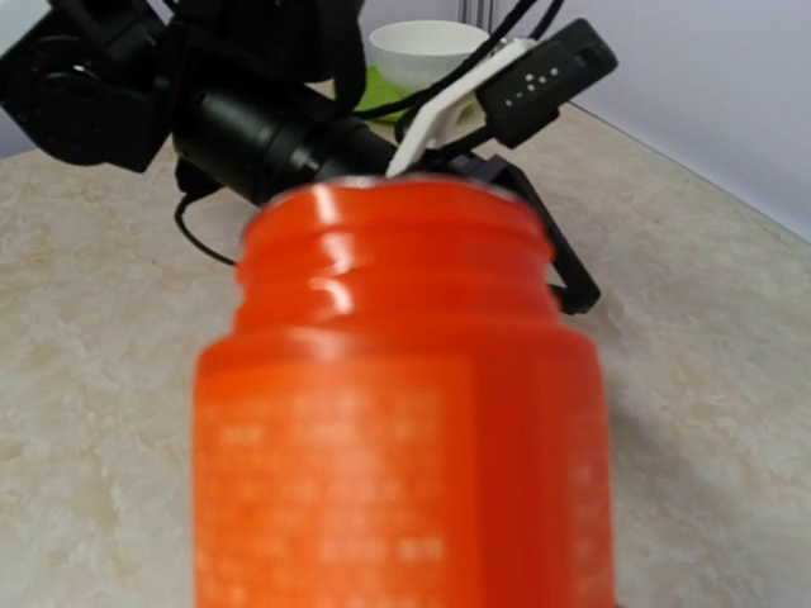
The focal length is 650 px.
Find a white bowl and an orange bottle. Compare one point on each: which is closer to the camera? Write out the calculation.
White bowl: at (407, 66), depth ≈ 57.6 cm
Orange bottle: at (401, 421), depth ≈ 5.7 cm
Comparison: 5.7 < 57.6
Closer to the camera: orange bottle
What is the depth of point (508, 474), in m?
0.057
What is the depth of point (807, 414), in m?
0.329
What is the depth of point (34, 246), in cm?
45.1
